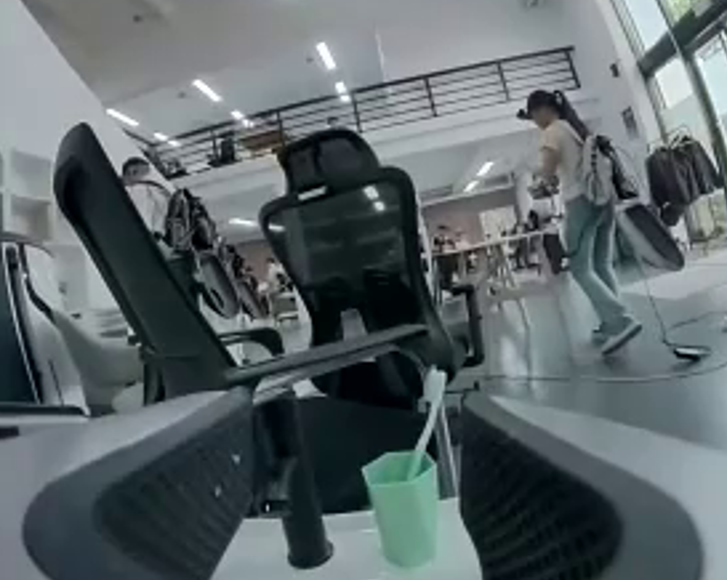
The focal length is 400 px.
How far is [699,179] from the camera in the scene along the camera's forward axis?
11.812ft

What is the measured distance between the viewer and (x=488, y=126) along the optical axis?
5.397 meters

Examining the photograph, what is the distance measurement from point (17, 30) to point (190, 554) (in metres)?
3.916

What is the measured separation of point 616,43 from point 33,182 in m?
6.503

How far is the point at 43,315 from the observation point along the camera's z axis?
1208 millimetres

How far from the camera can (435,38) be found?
5421 mm

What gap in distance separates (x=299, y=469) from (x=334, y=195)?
807 mm

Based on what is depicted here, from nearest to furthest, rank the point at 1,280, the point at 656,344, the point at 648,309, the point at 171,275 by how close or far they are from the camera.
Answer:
the point at 171,275 < the point at 1,280 < the point at 656,344 < the point at 648,309

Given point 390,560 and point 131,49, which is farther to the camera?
point 131,49

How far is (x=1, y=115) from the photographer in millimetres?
1996

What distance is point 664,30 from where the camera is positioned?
11.563 ft

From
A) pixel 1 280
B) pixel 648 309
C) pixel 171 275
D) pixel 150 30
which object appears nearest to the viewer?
pixel 171 275

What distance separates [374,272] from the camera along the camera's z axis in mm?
1125

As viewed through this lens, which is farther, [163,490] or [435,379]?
[435,379]

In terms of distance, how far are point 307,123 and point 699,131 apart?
544.4 centimetres

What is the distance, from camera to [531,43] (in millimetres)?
5255

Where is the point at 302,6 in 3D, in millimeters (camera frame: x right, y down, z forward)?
(-977, -4397, 5272)

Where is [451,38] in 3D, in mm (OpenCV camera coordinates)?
(1404, -3861, 5395)

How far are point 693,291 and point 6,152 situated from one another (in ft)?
16.609

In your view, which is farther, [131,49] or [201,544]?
[131,49]

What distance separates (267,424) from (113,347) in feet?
3.307

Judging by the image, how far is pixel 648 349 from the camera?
202.2 centimetres

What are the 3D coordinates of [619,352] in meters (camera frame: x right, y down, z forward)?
(1.466, 0.408, 2.149)
